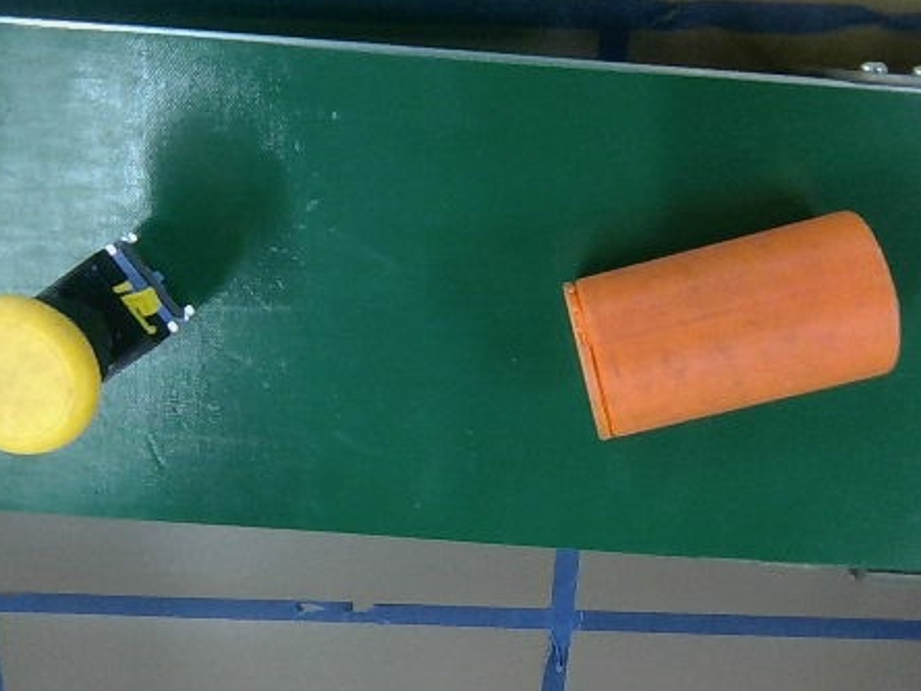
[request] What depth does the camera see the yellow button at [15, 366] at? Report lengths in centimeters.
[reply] The camera is 22.7 cm from the yellow button at [15, 366].
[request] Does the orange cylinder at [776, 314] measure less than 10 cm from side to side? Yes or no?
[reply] yes
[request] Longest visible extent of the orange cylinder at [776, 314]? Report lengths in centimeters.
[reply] It's 8.4 cm long.
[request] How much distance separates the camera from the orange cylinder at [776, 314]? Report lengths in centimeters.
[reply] 25.9 cm or so.
